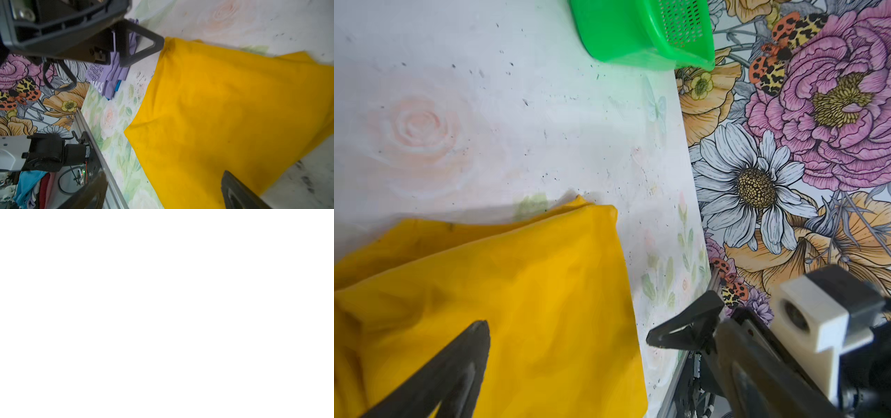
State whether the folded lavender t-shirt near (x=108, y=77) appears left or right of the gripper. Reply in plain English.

It's left for the folded lavender t-shirt near (x=108, y=77).

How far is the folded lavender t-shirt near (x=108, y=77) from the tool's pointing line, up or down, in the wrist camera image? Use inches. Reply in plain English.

You need 0.5 inches up.

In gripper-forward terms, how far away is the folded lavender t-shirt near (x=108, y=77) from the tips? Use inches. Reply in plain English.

I'd say 11.2 inches.

